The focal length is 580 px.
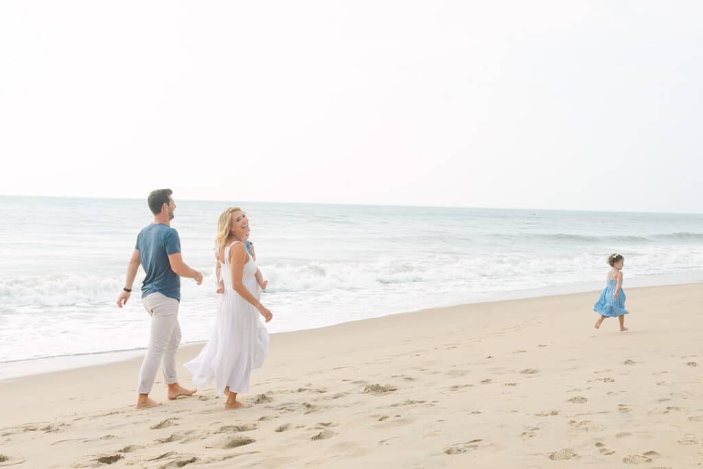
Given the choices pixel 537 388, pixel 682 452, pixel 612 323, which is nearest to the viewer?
pixel 682 452

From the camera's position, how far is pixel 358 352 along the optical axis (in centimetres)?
743

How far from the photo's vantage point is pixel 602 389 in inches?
177

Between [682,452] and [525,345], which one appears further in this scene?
[525,345]

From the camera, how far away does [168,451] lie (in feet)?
11.7

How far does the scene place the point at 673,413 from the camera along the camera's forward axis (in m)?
3.78

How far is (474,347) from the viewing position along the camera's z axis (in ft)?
23.3

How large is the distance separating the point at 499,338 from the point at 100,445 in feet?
17.7

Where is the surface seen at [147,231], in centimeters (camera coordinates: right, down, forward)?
(-171, -2, 483)

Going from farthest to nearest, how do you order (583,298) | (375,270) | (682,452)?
1. (375,270)
2. (583,298)
3. (682,452)

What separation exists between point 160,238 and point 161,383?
6.89 feet

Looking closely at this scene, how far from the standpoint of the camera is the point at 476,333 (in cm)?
859

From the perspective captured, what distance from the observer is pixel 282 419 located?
4207 mm

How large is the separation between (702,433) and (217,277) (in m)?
3.63

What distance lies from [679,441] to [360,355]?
14.2 feet

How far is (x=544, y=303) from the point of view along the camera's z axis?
12.2 m

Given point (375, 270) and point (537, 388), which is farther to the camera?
point (375, 270)

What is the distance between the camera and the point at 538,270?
20.5m

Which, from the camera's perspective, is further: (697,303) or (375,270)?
(375,270)

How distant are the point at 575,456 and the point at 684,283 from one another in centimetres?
1467

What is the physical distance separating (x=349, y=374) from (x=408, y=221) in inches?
2164

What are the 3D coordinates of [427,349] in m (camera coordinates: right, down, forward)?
(0.95, 1.45, 7.24)

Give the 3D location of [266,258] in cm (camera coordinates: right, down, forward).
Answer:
(-335, 94, 2266)
